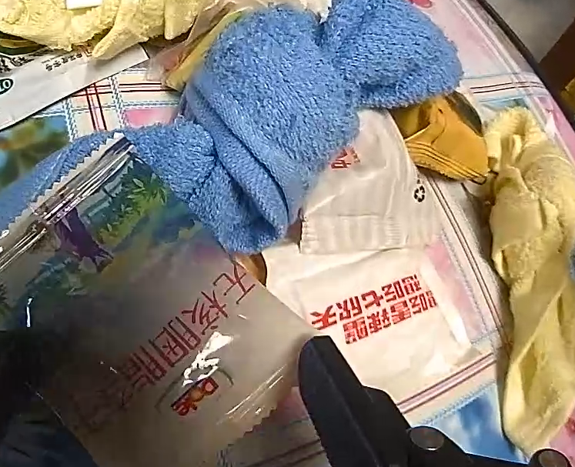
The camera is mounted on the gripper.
Measured from the camera, the closer of the surface at <111, 256> and the surface at <282, 288> is the surface at <111, 256>.
The surface at <101, 391> sits 101 mm from the camera.
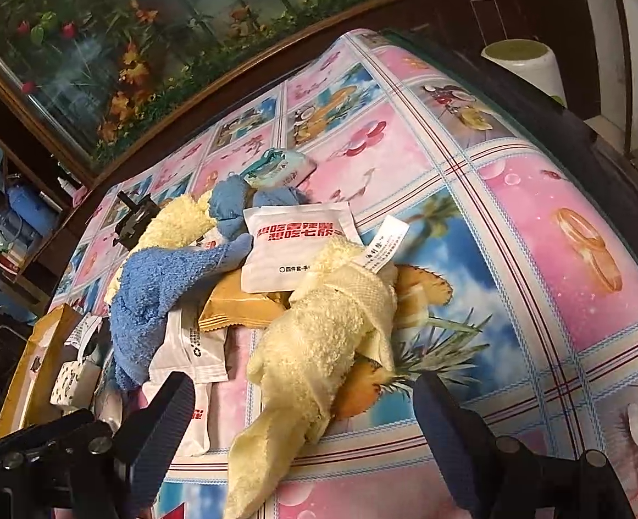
Measured from the camera, the closer of the surface at <162, 38> and the surface at <443, 497> is the surface at <443, 497>.
The flower mural at <154, 17> sits 960 mm from the camera.
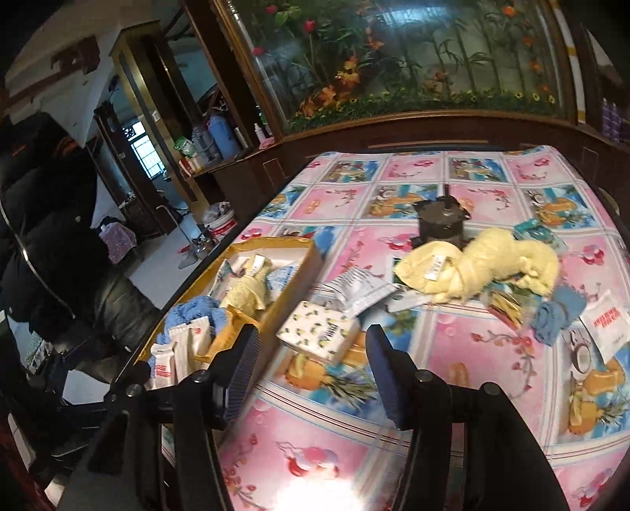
Measured from the camera, the closer of the box at <305, 260> and the silver pouch at <358, 293> is the silver pouch.
The surface at <146, 439> sits 46 mm from the camera.
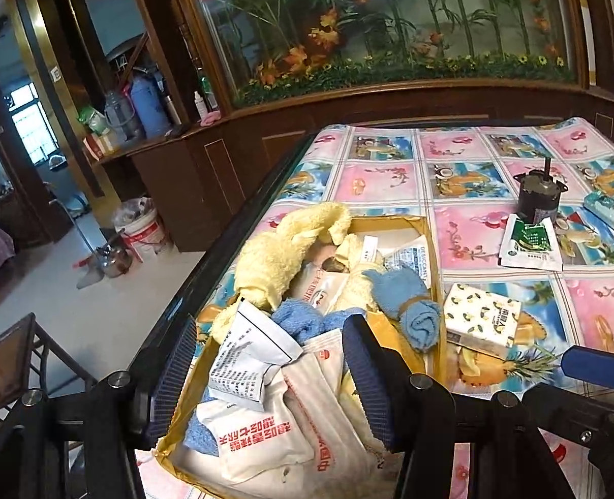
Measured from the camera, the closer of the blue towel at <298, 314> and the rolled blue cloth at <416, 314> is the rolled blue cloth.
The yellow towel at <272, 259> sits 277 mm from the camera.
